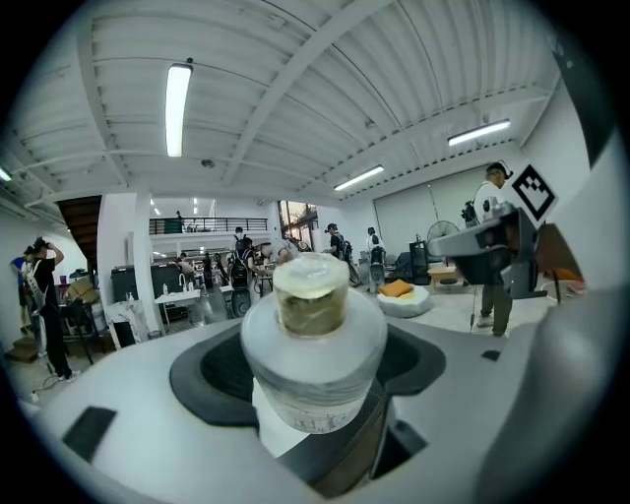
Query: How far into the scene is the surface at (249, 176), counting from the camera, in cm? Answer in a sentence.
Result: The surface at (249, 176) lies at roughly 267.3 cm from the camera.
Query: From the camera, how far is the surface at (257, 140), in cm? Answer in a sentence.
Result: The range from the camera to the surface at (257, 140) is 176.1 cm.
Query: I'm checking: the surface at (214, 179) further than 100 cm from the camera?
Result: Yep.
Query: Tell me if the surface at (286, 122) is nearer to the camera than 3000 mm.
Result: Yep.
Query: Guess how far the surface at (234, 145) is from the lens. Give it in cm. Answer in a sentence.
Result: Looking through the camera, the surface at (234, 145) is about 174.0 cm away.
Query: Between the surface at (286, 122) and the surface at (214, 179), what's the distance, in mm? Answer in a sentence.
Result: distance from the surface at (286, 122) to the surface at (214, 179) is roughly 1782 mm
